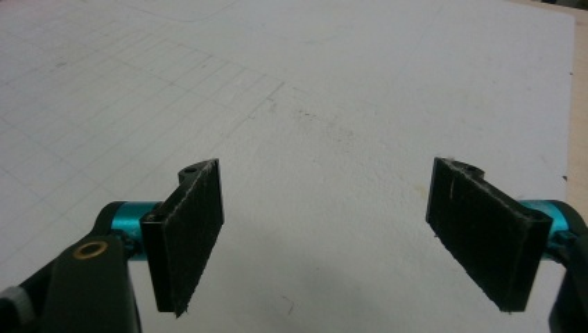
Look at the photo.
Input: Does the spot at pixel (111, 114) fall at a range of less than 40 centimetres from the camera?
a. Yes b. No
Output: a. Yes
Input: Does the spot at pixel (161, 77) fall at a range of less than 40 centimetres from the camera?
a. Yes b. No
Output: a. Yes
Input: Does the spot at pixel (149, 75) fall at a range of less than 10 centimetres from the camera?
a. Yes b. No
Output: b. No
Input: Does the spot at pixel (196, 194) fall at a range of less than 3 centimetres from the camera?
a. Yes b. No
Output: b. No
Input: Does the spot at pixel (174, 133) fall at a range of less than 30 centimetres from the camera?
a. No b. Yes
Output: b. Yes
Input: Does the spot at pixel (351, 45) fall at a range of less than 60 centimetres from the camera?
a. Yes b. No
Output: a. Yes
